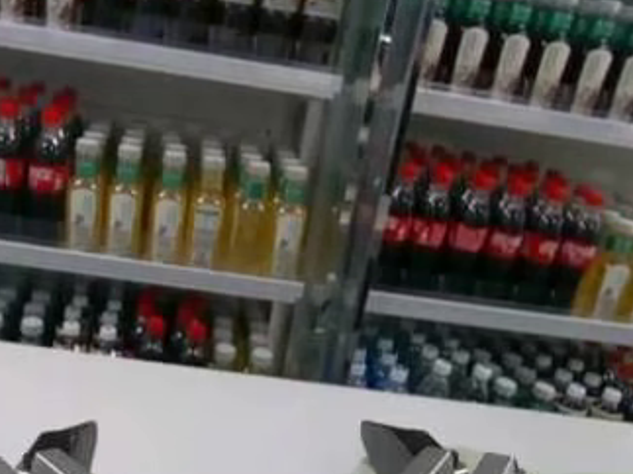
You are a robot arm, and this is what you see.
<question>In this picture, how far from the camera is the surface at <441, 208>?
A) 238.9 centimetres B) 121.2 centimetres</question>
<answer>B) 121.2 centimetres</answer>
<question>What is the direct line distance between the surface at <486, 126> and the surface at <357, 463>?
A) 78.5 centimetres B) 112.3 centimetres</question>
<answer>B) 112.3 centimetres</answer>
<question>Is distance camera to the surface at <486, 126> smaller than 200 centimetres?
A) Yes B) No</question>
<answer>A) Yes</answer>
